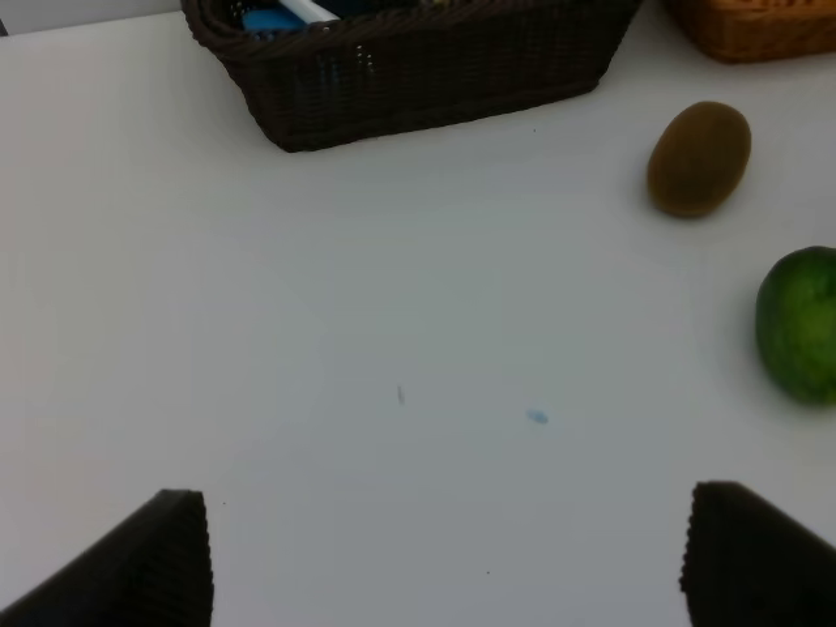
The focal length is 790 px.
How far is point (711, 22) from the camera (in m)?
0.557
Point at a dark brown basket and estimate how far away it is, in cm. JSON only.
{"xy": [418, 79], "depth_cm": 49.1}
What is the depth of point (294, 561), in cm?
35.9
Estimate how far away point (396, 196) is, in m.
0.503
